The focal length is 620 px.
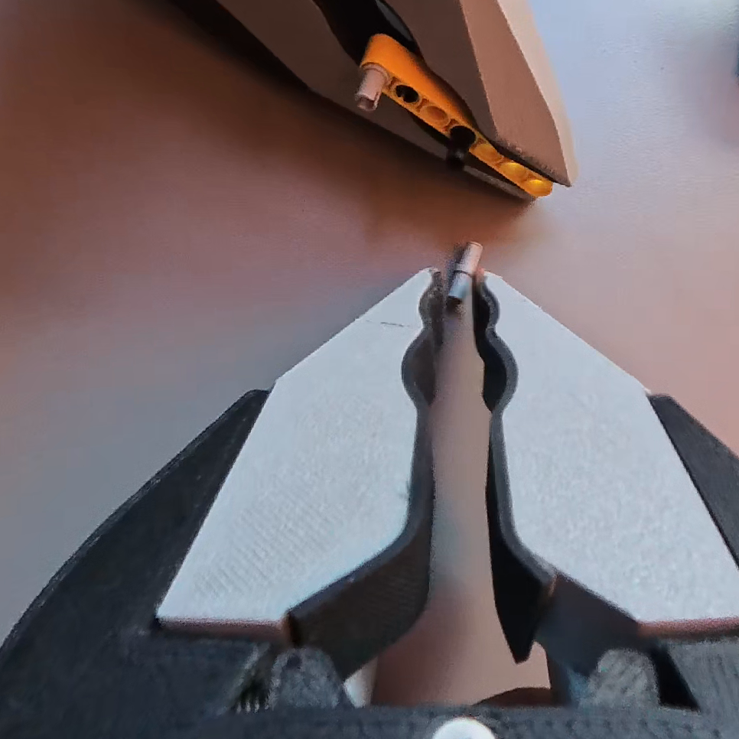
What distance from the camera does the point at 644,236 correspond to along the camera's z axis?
6.13 inches

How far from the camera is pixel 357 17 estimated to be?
0.454ft

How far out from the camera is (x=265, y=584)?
0.071 meters

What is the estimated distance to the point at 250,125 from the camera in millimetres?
166

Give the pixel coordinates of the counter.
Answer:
(45,236)

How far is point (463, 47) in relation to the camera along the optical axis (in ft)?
0.393

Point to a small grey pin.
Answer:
[464,272]

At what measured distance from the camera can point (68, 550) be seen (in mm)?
153

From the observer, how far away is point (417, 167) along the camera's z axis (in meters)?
0.162

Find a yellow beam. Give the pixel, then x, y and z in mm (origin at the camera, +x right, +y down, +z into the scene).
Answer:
[454,129], at (22, -56, 138)

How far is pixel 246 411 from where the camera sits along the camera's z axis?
0.096m
